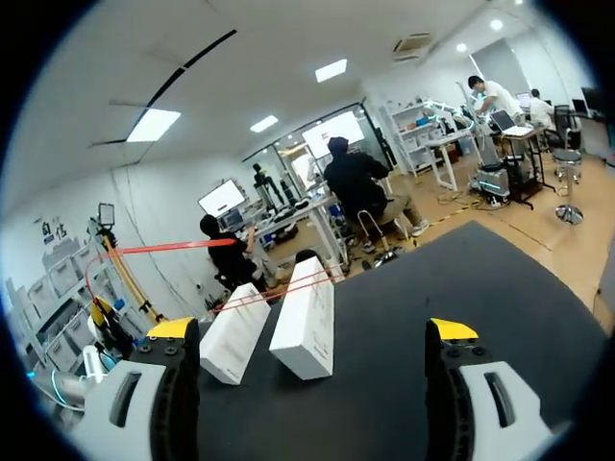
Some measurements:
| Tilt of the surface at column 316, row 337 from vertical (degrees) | 3° |
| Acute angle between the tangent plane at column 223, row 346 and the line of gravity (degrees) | 1° |
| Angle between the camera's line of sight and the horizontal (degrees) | 16° |
